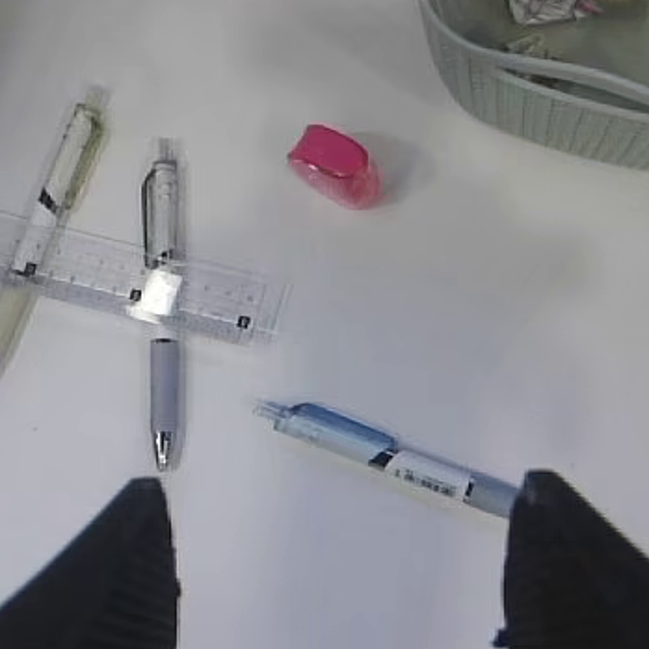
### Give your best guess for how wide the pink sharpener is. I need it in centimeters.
4.2

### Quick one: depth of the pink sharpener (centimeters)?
37.7

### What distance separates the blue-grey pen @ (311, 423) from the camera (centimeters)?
37.8

